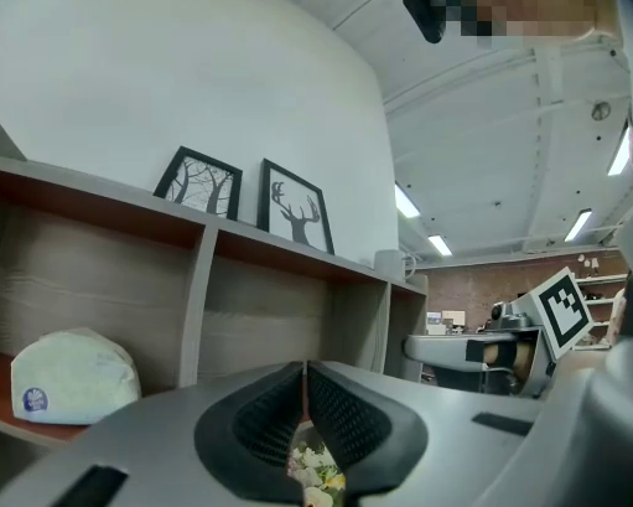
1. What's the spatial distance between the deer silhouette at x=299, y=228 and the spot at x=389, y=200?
539 mm
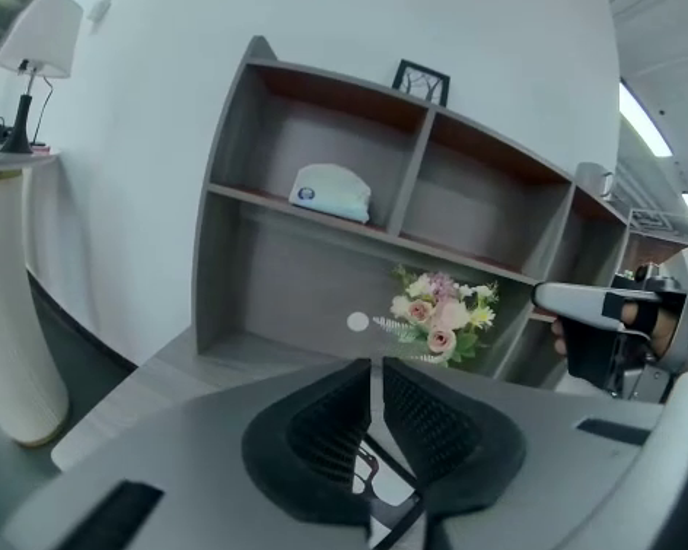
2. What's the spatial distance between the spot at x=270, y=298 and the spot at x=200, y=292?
159 mm
